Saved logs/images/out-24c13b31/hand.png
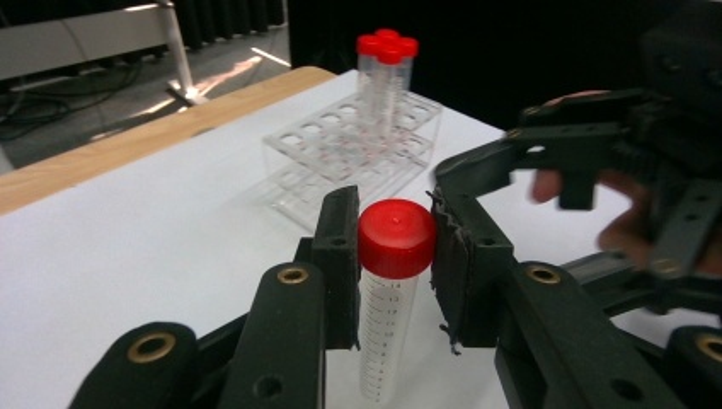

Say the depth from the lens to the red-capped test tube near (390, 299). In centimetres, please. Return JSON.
{"value_cm": 9.8}
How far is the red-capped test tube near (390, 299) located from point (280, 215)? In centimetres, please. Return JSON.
{"value_cm": 24.9}
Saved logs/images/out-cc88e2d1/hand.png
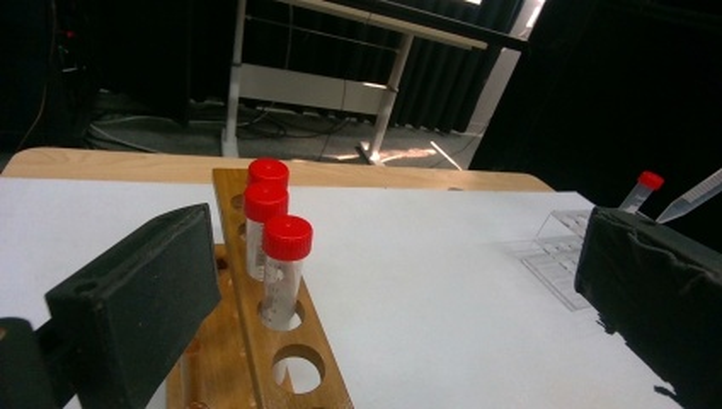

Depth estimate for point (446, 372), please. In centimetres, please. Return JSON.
{"value_cm": 27.5}
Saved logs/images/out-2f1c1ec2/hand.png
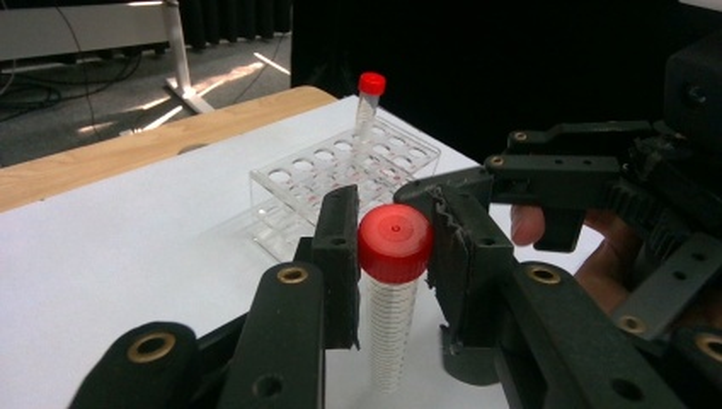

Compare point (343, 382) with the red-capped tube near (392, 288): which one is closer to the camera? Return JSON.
{"value": "red-capped tube near (392, 288)"}
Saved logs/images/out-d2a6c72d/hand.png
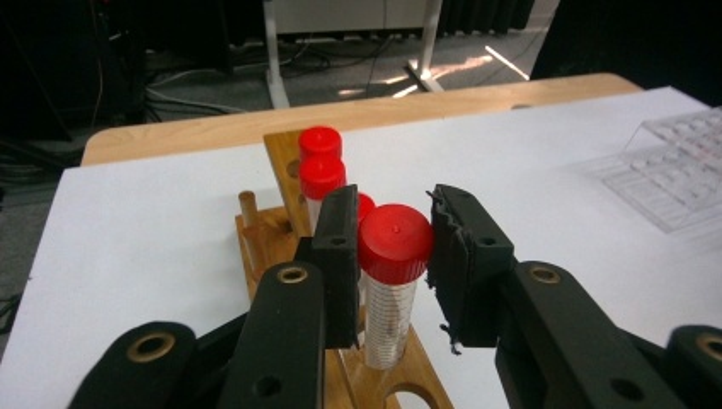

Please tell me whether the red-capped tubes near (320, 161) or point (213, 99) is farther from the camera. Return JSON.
{"value": "point (213, 99)"}
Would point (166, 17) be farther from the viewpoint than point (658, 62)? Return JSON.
{"value": true}
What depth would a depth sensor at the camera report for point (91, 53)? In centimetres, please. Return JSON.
{"value_cm": 112.1}
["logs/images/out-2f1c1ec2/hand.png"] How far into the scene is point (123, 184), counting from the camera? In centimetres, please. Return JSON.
{"value_cm": 34.7}
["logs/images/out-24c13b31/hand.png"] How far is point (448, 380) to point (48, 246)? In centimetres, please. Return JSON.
{"value_cm": 31.8}
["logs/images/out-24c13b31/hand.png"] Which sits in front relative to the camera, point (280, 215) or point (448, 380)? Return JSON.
{"value": "point (448, 380)"}
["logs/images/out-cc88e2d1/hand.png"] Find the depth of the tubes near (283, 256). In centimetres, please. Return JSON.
{"value_cm": 15.2}
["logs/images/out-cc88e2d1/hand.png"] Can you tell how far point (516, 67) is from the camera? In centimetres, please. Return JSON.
{"value_cm": 144.3}
